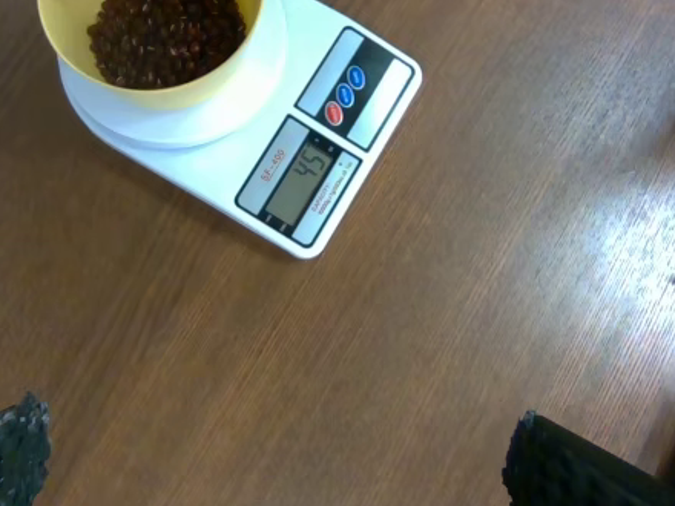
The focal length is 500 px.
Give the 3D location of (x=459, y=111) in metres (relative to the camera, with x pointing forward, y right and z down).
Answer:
(0.353, 0.083, -0.097)

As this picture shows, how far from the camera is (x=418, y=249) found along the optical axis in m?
0.332

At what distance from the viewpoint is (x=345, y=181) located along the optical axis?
0.319 m

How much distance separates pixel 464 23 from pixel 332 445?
30.2cm

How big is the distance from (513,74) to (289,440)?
0.953ft

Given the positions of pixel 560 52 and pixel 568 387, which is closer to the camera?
pixel 568 387

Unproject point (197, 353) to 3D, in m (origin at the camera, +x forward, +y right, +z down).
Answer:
(0.304, -0.088, 0.063)

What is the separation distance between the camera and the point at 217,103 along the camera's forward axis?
29.4 cm

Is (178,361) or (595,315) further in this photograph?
(595,315)

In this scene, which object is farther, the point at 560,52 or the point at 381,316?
the point at 560,52

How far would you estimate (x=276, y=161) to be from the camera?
1.017ft

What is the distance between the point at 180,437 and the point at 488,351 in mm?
200

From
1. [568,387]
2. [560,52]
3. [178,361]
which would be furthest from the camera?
[560,52]

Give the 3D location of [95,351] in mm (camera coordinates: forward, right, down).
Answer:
(297, -152, 62)

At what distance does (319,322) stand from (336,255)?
0.147ft

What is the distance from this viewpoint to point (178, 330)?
0.305m

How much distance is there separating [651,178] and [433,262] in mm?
163

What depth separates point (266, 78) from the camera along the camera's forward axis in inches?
12.08

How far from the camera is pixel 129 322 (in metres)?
0.303

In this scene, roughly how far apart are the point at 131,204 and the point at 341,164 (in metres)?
0.140

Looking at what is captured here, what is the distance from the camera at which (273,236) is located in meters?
0.305

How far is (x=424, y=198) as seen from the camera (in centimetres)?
33.9

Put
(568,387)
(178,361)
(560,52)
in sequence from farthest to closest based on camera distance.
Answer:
(560,52) > (568,387) > (178,361)
